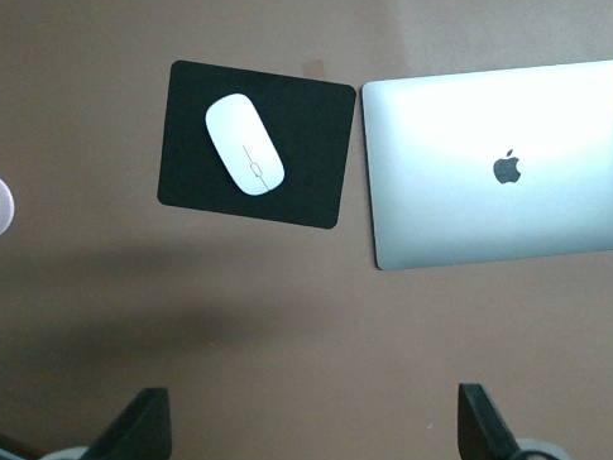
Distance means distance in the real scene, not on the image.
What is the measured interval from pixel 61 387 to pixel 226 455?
8.46 inches

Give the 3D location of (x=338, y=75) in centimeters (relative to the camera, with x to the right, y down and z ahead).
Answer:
(3.5, -17.0, 53.2)

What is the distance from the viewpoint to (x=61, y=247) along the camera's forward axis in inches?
23.21

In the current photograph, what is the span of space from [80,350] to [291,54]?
1.395 feet

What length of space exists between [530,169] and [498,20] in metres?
0.17

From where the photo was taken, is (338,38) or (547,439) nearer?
(338,38)

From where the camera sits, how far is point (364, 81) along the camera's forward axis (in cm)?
53.0

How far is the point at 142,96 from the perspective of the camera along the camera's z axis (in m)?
0.55

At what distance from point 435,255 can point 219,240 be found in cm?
24.7

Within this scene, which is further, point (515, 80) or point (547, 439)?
point (547, 439)

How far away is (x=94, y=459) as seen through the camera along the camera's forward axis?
12.0cm

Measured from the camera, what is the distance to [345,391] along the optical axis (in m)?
0.59

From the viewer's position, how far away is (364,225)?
0.56 m

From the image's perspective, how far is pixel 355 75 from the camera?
53.0 centimetres

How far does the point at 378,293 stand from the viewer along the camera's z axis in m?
0.57

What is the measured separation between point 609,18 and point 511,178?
0.20 m

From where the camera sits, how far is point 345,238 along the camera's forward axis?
0.56 meters

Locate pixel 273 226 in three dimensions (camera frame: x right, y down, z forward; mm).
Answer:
(-37, -4, 564)

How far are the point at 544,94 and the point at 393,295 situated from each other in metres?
0.28

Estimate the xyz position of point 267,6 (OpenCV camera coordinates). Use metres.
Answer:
(-0.042, -0.242, 0.527)
